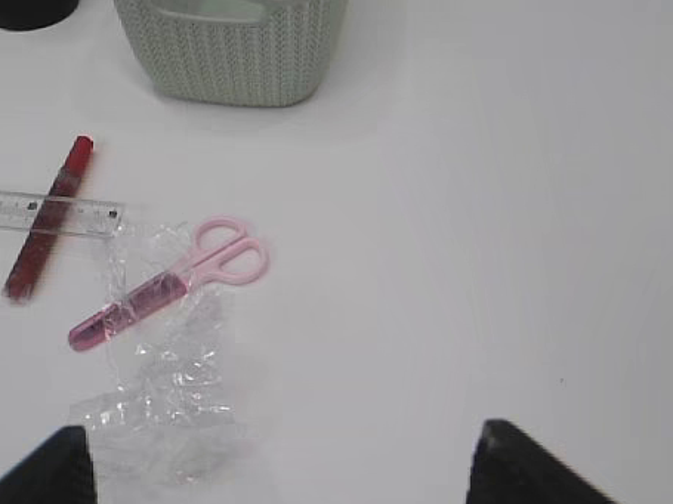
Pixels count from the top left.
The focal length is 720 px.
**Which side of the image is free of the pink scissors, left or right?
1) left
2) right**
2) right

**If the pink scissors swapped spots with whatever lies at the centre of the frame, would the centre item head left or right?
1) left
2) right**
1) left

